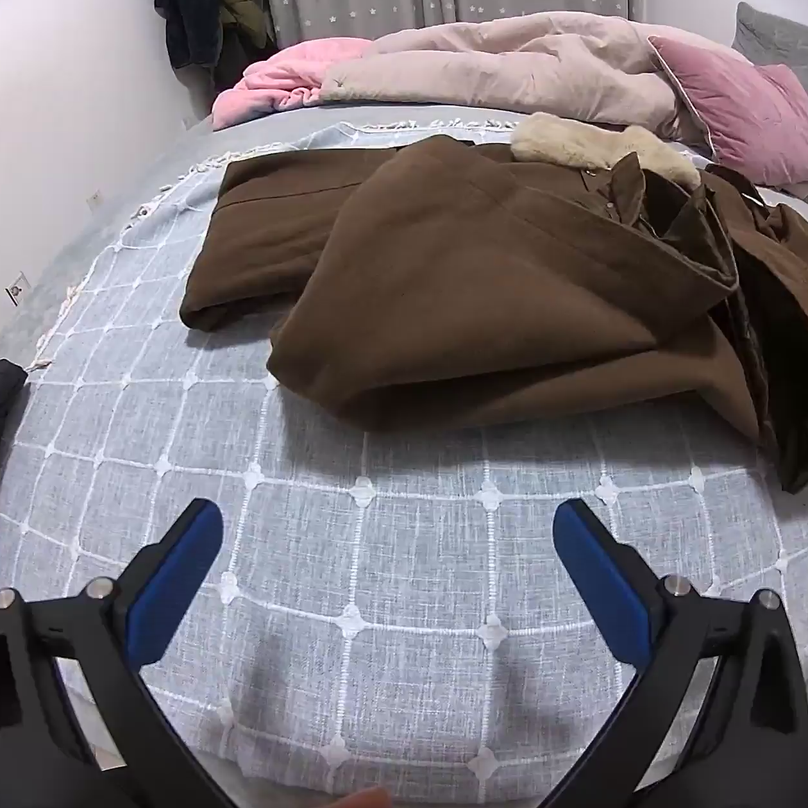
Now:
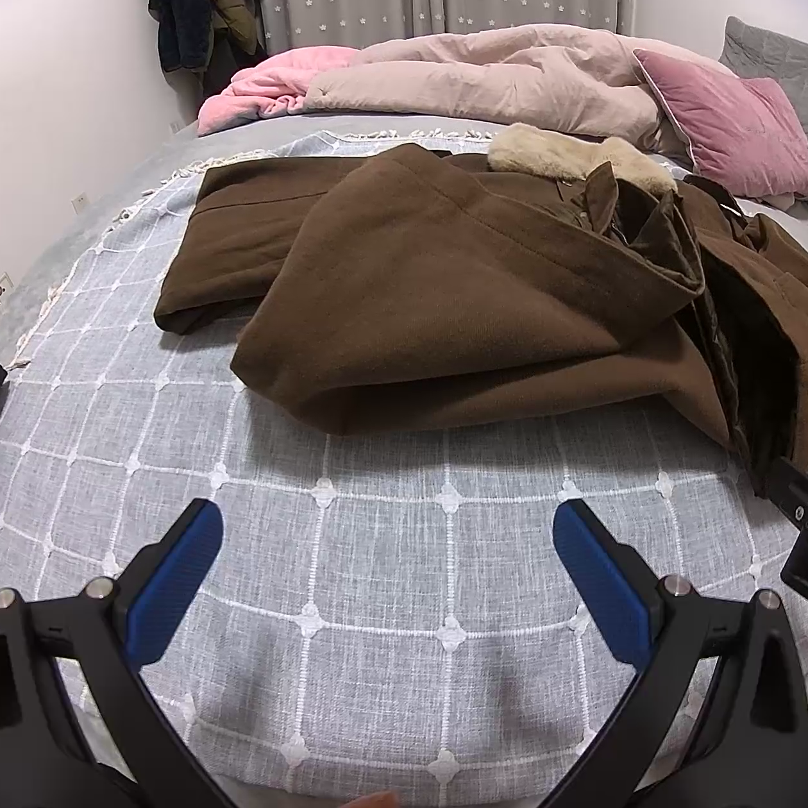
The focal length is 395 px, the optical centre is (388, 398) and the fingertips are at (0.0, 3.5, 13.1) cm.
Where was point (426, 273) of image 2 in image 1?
[464, 269]
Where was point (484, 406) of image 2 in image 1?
[521, 404]
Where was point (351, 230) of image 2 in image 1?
[386, 225]
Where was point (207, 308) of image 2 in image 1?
[234, 304]
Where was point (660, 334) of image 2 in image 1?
[694, 330]
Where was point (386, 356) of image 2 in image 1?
[425, 354]
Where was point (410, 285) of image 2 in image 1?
[448, 282]
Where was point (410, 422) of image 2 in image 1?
[448, 420]
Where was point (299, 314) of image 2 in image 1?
[337, 312]
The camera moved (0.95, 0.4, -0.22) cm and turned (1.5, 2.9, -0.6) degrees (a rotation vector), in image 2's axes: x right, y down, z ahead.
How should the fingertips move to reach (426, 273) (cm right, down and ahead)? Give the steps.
Same point in image 1: (464, 269)
Lens distortion: too large to triangulate
Estimated depth ≈ 19.4 cm
Right of the camera ≈ 2.0 cm
Down from the camera ≈ -6.4 cm
From the fingertips = (right, down, depth) - fingertips = (2.0, -6.4, 19.4) - (0.0, 3.5, 13.1) = (2.0, -9.9, 6.3) cm
Between the fingers? no
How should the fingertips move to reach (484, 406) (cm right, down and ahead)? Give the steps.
Same point in image 1: (521, 404)
Lens distortion: too large to triangulate
Estimated depth ≈ 18.4 cm
Right of the camera = (x - centre x) * depth / focal length = (484 - 388) * 18.4 / 395 = 4.5 cm
Down from the camera = (y - centre y) * depth / focal length = (406 - 398) * 18.4 / 395 = 0.4 cm
From the fingertips = (right, down, depth) - fingertips = (4.5, 0.4, 18.4) - (0.0, 3.5, 13.1) = (4.5, -3.1, 5.3) cm
Between the fingers? no
